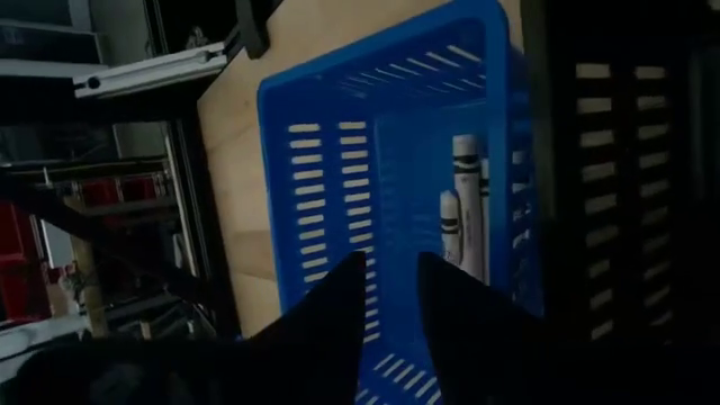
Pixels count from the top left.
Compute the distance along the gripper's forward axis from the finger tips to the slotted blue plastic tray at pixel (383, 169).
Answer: 3.3in
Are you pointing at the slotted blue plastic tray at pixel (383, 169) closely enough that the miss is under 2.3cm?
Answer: yep
